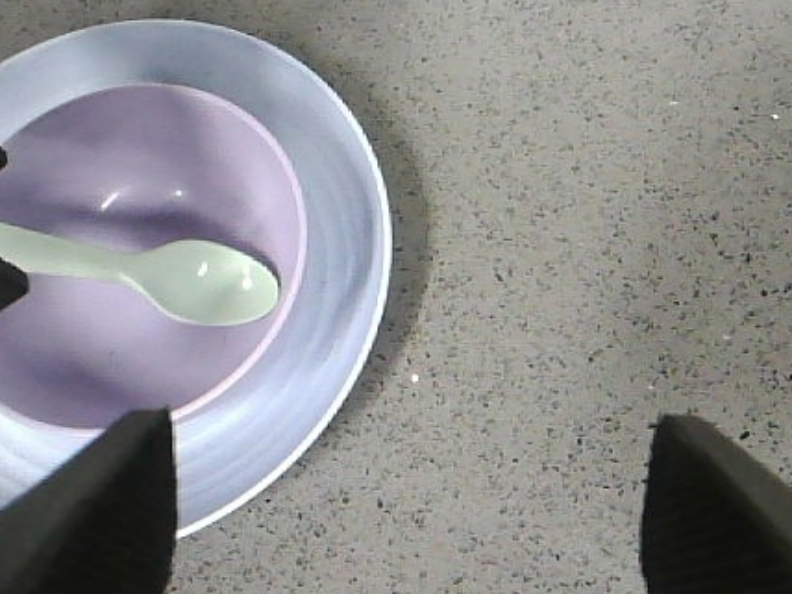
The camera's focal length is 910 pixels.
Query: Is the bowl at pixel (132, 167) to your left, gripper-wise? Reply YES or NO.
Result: YES
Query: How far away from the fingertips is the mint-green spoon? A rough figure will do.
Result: Around 25 centimetres
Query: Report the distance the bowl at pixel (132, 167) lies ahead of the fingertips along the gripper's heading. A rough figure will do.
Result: Around 27 centimetres
